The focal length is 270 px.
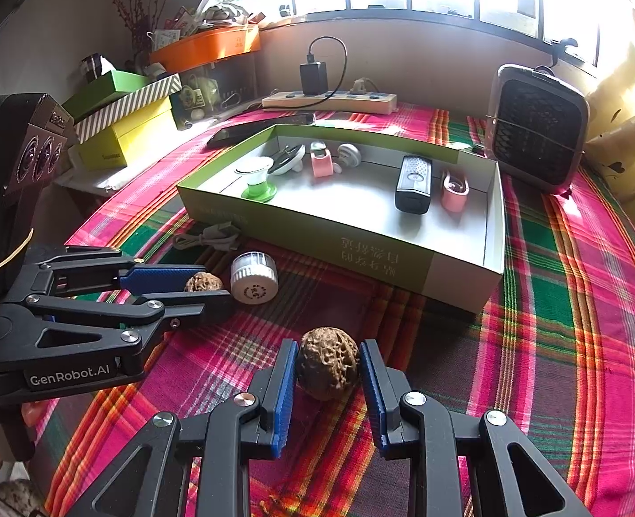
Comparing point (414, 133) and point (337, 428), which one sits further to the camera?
point (414, 133)

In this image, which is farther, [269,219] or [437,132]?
[437,132]

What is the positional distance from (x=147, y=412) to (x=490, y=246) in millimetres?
233

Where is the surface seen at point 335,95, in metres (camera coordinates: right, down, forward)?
(0.030, -0.305, 0.443)

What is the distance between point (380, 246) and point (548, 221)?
0.651 ft

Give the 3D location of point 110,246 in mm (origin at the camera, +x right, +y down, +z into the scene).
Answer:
(-220, -18, 228)

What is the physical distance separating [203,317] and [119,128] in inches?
18.49

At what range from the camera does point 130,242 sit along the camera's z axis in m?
0.226

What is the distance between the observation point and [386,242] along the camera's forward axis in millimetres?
136

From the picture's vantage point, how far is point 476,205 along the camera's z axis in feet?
0.672

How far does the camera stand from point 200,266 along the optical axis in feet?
0.537

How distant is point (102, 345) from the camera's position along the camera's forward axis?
2.64 inches

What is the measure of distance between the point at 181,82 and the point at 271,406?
2.390ft

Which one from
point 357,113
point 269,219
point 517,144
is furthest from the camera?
point 357,113

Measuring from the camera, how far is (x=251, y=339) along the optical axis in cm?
14.2

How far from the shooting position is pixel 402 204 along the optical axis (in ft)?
0.644

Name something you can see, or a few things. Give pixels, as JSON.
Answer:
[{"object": "plaid tablecloth", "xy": [572, 336]}]

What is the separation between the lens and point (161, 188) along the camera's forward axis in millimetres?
296
